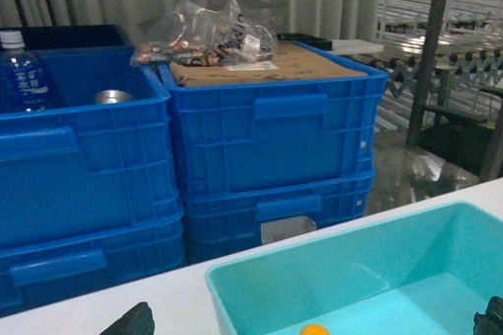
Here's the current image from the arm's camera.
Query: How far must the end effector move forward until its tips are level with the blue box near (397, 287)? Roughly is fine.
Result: about 29 centimeters
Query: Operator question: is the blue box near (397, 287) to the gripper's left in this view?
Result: no
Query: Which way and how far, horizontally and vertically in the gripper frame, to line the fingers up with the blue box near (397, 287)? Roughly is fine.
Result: 13 centimeters right, then 24 centimeters down
